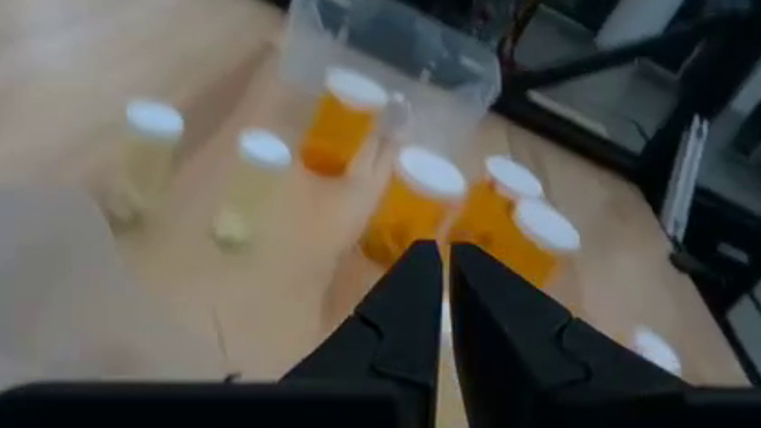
Compared with the fingertips, the small bottle at (265, 153) sits off to the side by 3.0 in to the left.
The distance separating the white cap at (430, 173) from the fingertips is 9.6 in.
The camera sees the small bottle at (265, 153) at a depth of 11.7 in.
